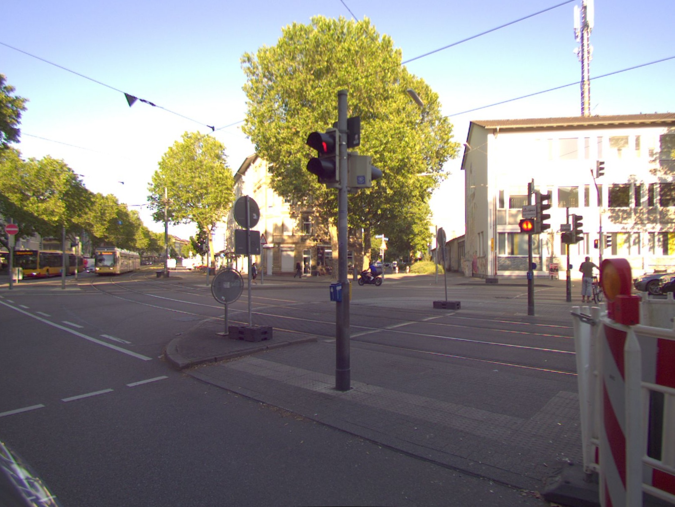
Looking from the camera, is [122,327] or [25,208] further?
[25,208]

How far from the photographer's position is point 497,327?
9705 mm

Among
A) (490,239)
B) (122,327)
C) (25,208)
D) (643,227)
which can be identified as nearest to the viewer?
(122,327)

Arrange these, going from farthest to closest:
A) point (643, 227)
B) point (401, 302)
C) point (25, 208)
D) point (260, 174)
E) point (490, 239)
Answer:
1. point (25, 208)
2. point (260, 174)
3. point (643, 227)
4. point (490, 239)
5. point (401, 302)

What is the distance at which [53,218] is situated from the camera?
6107 centimetres

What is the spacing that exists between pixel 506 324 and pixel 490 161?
27.0 meters

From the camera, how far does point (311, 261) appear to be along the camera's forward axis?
48866mm

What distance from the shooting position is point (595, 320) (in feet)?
34.1

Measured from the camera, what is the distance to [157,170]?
186 ft

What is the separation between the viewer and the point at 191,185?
53.2 metres

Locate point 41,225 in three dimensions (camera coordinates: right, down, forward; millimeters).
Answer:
(-40103, -3723, 57994)

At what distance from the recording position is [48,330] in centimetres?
953

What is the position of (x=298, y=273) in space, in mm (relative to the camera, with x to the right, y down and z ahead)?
(-4095, 2028, 44185)

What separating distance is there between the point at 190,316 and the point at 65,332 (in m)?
3.52

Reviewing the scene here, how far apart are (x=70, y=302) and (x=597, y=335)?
1784 centimetres

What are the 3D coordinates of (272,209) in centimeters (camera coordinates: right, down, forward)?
(-754, -501, 4931)

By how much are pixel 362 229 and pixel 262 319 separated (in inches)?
1370

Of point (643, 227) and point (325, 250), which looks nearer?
point (643, 227)

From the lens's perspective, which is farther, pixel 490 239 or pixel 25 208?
pixel 25 208

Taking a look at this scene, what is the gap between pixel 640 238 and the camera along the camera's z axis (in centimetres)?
3263

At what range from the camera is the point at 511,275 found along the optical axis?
111ft

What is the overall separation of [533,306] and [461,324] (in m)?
5.26

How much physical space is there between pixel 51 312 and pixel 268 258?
36.8 meters
